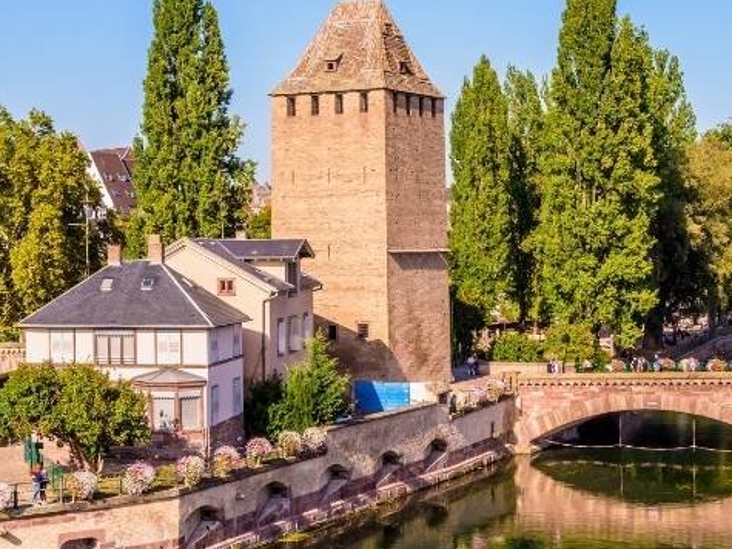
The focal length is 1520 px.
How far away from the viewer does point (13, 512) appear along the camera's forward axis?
4046 centimetres

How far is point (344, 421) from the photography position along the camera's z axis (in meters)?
53.4

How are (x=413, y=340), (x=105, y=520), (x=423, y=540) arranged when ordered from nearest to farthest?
(x=105, y=520) → (x=423, y=540) → (x=413, y=340)

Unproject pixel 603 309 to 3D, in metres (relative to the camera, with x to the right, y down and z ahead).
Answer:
(10.67, 1.56, 68.42)

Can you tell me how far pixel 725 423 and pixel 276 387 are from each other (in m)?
24.4

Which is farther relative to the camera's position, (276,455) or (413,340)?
(413,340)

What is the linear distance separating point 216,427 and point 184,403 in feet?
5.62

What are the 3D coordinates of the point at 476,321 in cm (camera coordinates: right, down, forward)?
(562, 238, 7694)

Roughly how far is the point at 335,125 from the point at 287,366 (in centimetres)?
1163

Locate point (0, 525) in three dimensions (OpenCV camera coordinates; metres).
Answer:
(-9.68, 6.64, 39.92)

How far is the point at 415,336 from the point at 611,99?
557 inches

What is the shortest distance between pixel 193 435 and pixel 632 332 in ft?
87.2

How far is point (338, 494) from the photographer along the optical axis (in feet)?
172

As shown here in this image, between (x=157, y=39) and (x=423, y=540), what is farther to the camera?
(x=157, y=39)

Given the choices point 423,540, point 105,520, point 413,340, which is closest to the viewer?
point 105,520

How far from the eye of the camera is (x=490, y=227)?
3033 inches

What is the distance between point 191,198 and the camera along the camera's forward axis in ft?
236

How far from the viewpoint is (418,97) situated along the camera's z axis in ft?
215

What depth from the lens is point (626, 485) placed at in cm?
5977

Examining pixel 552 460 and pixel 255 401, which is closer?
pixel 255 401

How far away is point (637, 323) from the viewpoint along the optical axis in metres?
71.7

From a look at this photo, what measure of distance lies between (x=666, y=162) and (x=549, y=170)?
7804 mm

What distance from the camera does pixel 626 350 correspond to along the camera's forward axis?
7333cm
